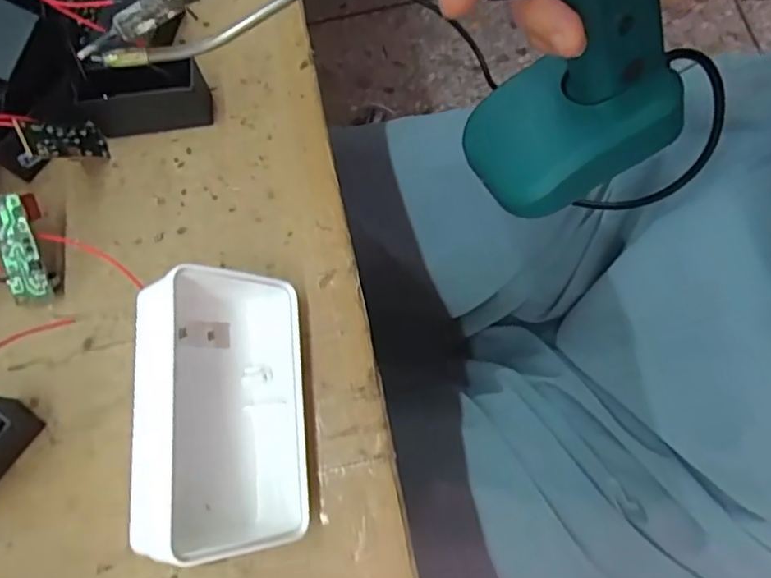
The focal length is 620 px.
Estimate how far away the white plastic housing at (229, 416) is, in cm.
21.3
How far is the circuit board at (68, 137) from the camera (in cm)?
25.4
